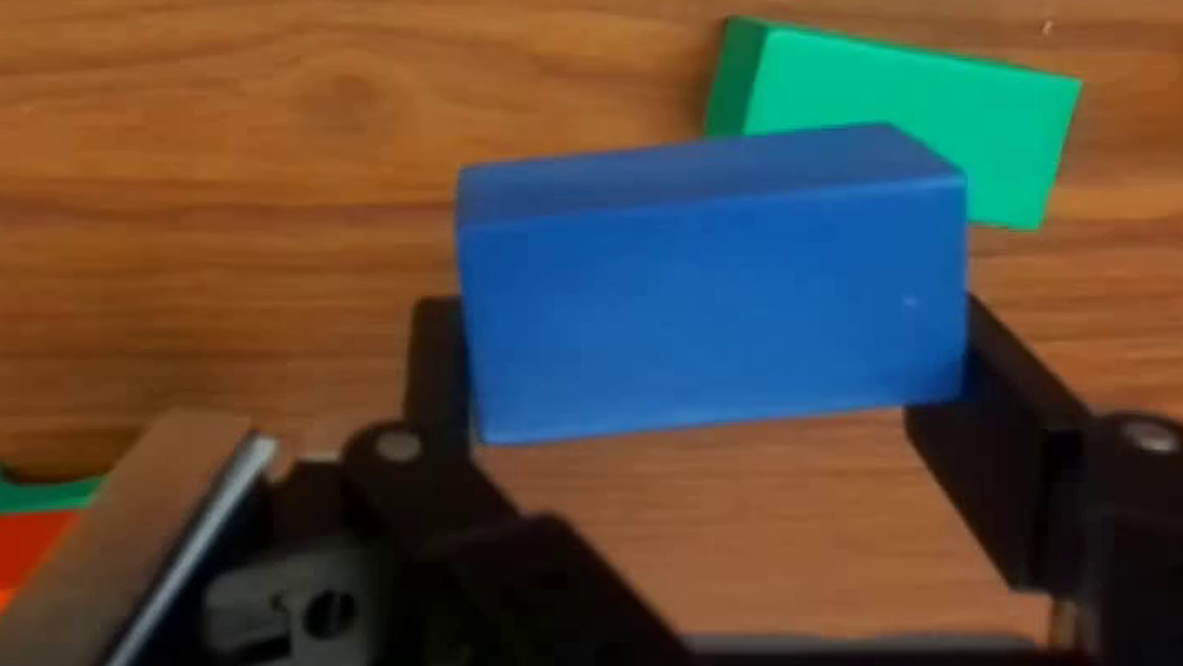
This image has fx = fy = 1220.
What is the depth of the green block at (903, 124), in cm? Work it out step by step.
Actual span ≈ 6.7 cm
Edge pixels: (711, 82), (1060, 158)
Span in pixels = √((1060 − 711)² + (158 − 82)²) = 357 px
Distance from the camera = focal length × actual span / span in pixels = 1220 × 6.7 / 357 = 22.9 cm
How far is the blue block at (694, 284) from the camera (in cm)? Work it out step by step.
Actual span ≈ 6.4 cm
Edge pixels: (464, 308), (964, 258)
Span in pixels = √((964 − 464)² + (308 − 258)²) = 502 px
Distance from the camera = focal length × actual span / span in pixels = 1220 × 6.4 / 502 = 15.6 cm
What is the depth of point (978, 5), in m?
0.259
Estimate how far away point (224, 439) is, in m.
0.119
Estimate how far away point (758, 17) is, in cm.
25.7
